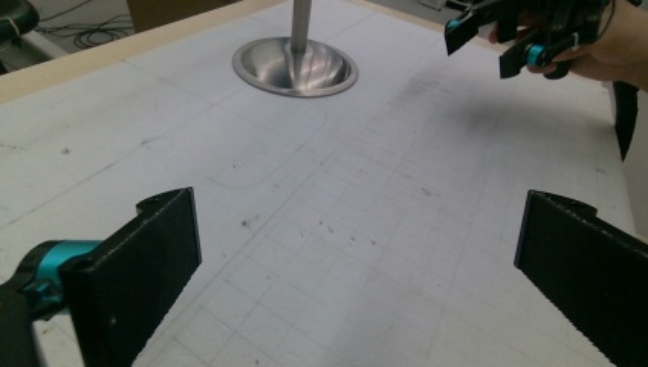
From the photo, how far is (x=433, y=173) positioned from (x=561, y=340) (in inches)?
5.75

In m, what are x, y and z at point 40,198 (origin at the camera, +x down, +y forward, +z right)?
(0.009, 0.217, -0.187)

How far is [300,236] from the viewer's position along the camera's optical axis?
0.735 ft

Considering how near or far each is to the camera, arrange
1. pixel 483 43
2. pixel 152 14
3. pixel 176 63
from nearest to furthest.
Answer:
pixel 176 63
pixel 483 43
pixel 152 14

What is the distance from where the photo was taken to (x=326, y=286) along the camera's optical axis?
20.1 cm

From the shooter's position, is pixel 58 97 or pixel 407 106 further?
pixel 407 106

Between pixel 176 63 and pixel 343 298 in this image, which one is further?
pixel 176 63

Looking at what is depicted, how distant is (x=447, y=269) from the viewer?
22.1 cm

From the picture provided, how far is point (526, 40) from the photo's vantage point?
10.49 inches

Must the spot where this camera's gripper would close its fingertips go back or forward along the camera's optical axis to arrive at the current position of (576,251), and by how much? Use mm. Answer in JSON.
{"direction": "back", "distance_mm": 39}

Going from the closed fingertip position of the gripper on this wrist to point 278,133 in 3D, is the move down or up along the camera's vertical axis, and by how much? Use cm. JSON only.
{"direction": "up", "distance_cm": 5.2}

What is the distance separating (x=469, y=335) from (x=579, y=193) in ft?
0.66

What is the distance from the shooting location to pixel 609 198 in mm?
301

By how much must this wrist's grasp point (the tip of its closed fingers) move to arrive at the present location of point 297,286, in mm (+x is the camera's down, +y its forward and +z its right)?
(54, 85, -26)

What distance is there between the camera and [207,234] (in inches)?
8.46

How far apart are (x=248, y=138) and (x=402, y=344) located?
19.9 cm

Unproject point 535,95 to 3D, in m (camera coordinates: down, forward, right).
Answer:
(-0.116, 0.432, 0.277)

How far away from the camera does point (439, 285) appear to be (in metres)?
0.21

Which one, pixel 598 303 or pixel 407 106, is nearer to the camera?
pixel 598 303

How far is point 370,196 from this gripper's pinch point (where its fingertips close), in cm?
14.9

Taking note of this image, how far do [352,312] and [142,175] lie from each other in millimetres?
178

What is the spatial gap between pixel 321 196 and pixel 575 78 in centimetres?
47.9

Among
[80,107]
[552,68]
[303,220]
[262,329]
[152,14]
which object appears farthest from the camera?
[152,14]

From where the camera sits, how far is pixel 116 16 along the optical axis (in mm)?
1838

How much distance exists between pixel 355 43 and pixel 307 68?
122 mm

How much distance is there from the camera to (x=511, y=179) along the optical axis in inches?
11.79

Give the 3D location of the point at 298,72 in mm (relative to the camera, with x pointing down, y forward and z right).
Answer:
(-125, 373, -29)
